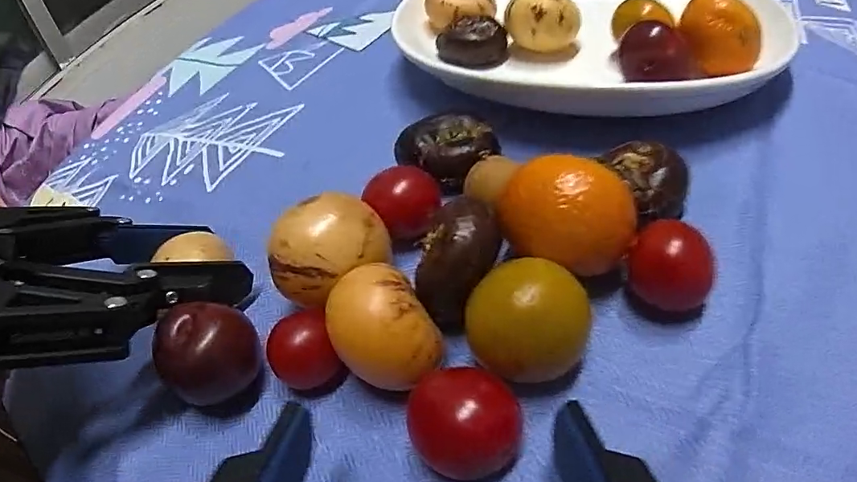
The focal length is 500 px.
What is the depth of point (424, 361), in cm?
14.2
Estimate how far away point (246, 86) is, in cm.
36.2
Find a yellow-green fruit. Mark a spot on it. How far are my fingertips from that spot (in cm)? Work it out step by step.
Where the fingertips would meet: at (434, 425), depth ~ 12.9 cm
Yellow-green fruit: at (529, 312), depth ~ 13.2 cm
Forward = object depth - fingertip depth = 13.2 - 12.9 = 0.3 cm
Right of the fingertips ~ 2.6 cm
Down from the fingertips ~ -3.0 cm
Distance = sqrt(forward**2 + right**2 + down**2) = sqrt(0.3**2 + 2.6**2 + (-3.0)**2) = 4.0 cm
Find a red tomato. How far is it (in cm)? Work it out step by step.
Location: (462, 414)
Opposite edges: (407, 424), (521, 424)
Span in pixels = 521 - 407 = 114 px
Real span ~ 3.0 cm
Depth = focal length * real span / span in pixels = 500 * 3.0 / 114 = 13.2 cm
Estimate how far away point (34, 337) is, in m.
0.112
